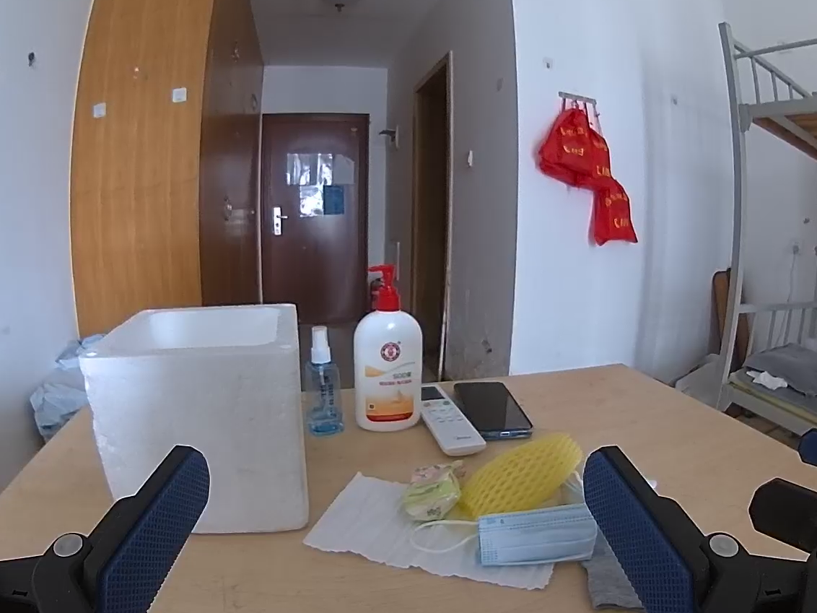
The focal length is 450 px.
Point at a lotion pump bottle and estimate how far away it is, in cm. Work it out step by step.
Location: (386, 339)
Edge pixels: (388, 265), (388, 431)
Apparent size = 431 - 265 = 166 px
Real size ~ 19.6 cm
Depth = focal length * real size / apparent size = 450 * 19.6 / 166 = 53.1 cm
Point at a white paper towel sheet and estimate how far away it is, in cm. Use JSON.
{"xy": [366, 522], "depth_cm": 35.0}
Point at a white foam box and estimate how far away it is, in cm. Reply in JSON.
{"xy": [210, 382], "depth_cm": 29.3}
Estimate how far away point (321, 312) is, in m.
4.257
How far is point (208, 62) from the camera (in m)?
1.464
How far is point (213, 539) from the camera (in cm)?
31.5
